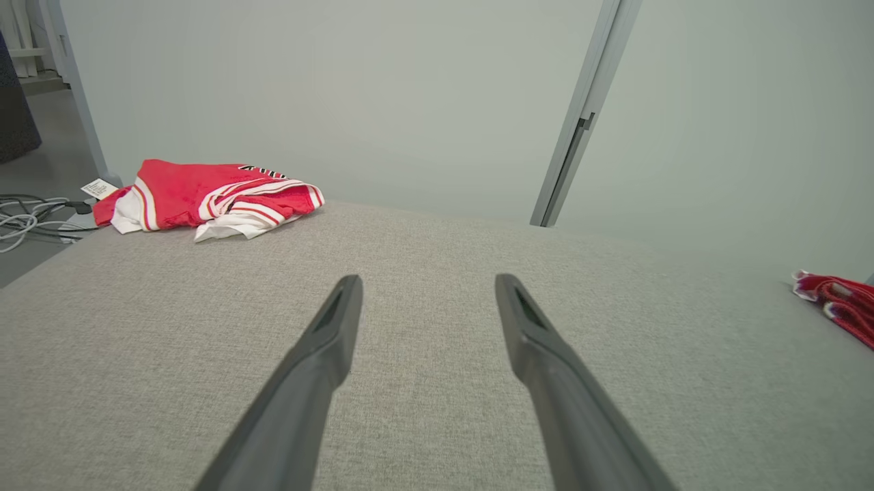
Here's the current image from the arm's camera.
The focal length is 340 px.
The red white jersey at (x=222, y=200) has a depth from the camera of 369 mm.
